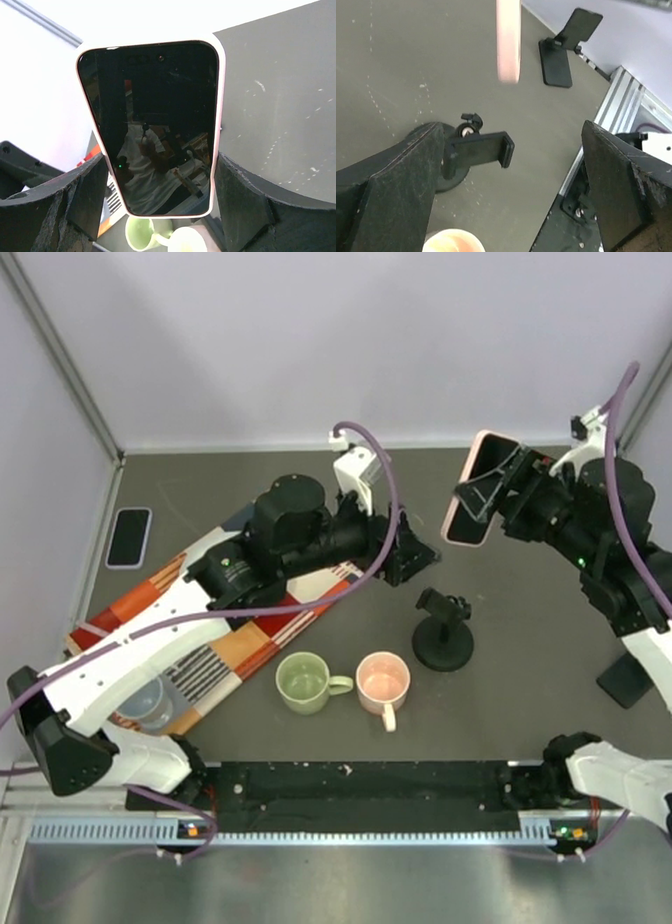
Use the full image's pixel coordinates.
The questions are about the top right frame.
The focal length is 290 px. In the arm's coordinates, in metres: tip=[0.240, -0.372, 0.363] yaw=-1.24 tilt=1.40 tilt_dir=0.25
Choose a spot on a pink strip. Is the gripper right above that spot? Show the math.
Pink strip: at (508, 24)
Where the gripper would land: (417, 210)
Offset right in the image ≈ -0.013 m (measured in the arm's xy plane; from this camera angle, the point appears right of the landing spot)
Offset up in the image ≈ 0.047 m
Image right, in the arm's axes = (cos(yaw), sin(yaw)) = (cos(-1.24), sin(-1.24)) = (0.325, -0.946)
Image up, in the arm's axes = (-sin(yaw), cos(yaw)) = (0.946, 0.325)
Move = offset right · image right + offset up · image up = -0.013 · (0.325, -0.946) + 0.047 · (0.946, 0.325) = (0.040, 0.028) m
Goal = tip + move = (0.240, -0.372) + (0.040, 0.028) = (0.280, -0.344) m
Length of the move = √(0.040² + 0.028²) = 0.049 m
Lined up (within 0.02 m)? 0.049 ≥ 0.02, so no
